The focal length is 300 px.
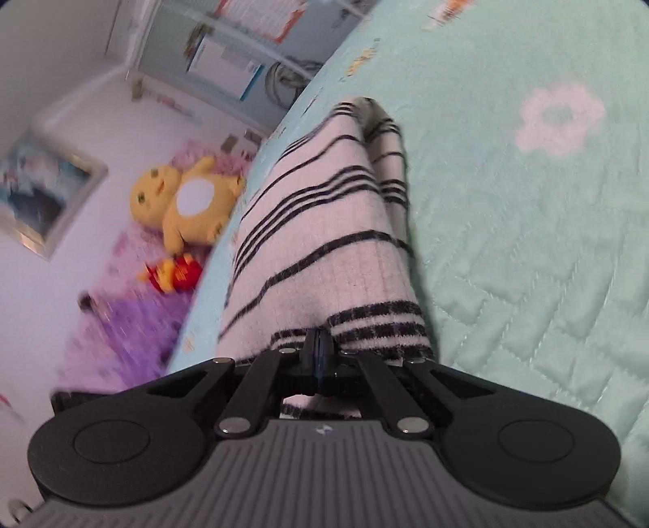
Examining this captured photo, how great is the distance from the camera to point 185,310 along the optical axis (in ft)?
3.798

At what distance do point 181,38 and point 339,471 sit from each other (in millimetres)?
2875

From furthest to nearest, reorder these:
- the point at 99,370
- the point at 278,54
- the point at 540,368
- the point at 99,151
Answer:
the point at 278,54
the point at 99,151
the point at 99,370
the point at 540,368

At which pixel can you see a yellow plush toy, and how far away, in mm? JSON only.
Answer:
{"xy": [183, 199], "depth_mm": 1366}

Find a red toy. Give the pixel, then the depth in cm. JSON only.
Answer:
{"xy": [179, 272], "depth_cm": 127.7}

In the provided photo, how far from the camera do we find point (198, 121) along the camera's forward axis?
216.1 cm

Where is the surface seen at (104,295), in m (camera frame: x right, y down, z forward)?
(-1.074, 0.146, 1.174)

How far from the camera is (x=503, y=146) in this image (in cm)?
14.9

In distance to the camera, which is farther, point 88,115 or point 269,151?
point 88,115

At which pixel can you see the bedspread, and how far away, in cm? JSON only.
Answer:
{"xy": [527, 244], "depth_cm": 11.5}

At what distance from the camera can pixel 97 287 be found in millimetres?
1180

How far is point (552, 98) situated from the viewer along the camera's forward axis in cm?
12.1

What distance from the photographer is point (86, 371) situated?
38.34 inches

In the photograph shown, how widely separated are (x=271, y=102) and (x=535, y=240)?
2.679 metres

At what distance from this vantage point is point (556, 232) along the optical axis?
0.103m

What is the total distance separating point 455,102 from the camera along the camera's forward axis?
0.212 meters

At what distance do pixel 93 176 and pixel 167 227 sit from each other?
31.62 inches

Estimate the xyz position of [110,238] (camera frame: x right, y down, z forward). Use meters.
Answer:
(-1.241, -0.149, 1.416)

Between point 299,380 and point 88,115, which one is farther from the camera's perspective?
point 88,115

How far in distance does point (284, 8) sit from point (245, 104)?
95.7 centimetres
